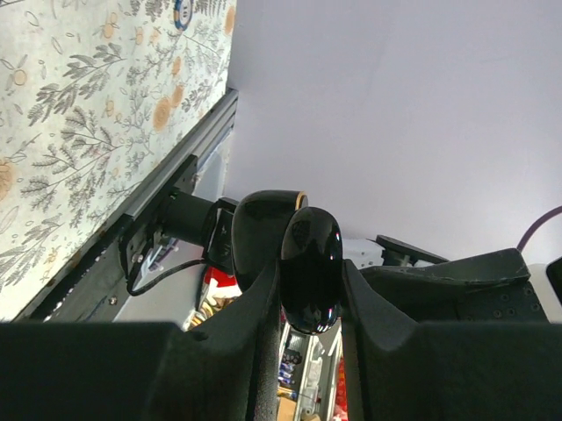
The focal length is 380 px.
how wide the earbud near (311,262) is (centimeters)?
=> About 2.2 centimetres.
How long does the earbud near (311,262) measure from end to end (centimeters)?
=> About 4.4 centimetres.
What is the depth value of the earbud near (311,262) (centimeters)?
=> About 12.8 centimetres.
